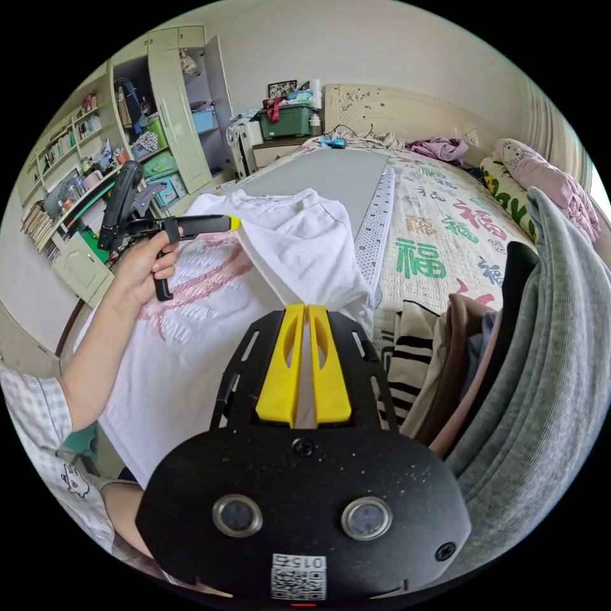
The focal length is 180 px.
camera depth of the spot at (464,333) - 150 mm
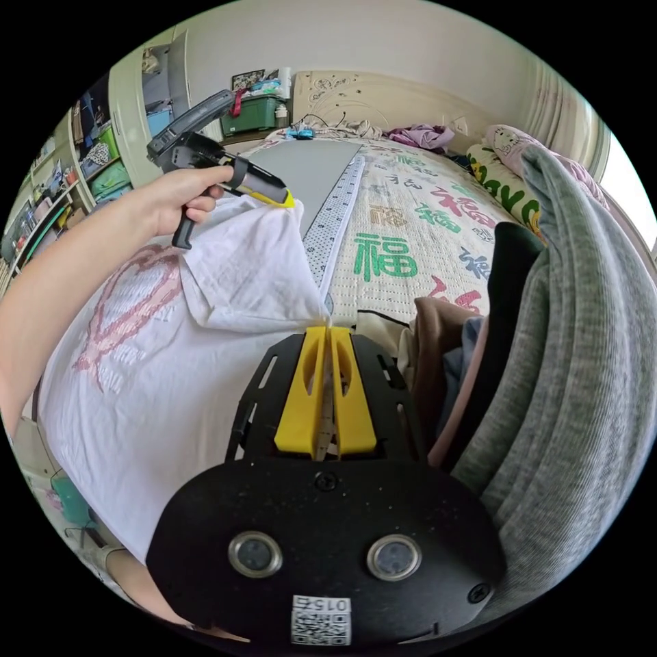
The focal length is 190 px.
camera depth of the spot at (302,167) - 480 mm
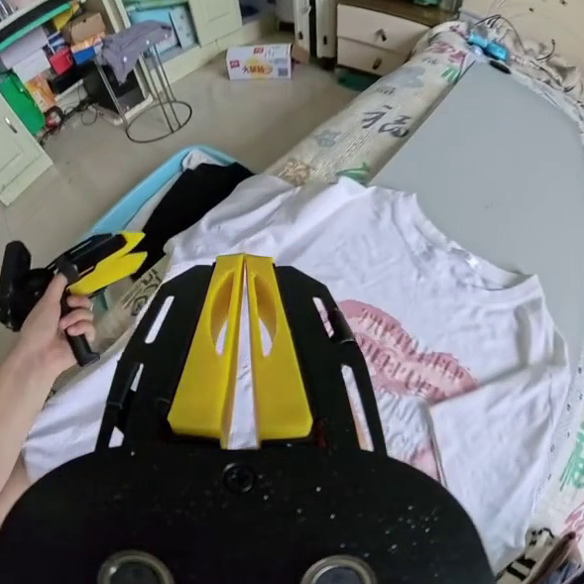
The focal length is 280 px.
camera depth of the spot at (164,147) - 1245 mm
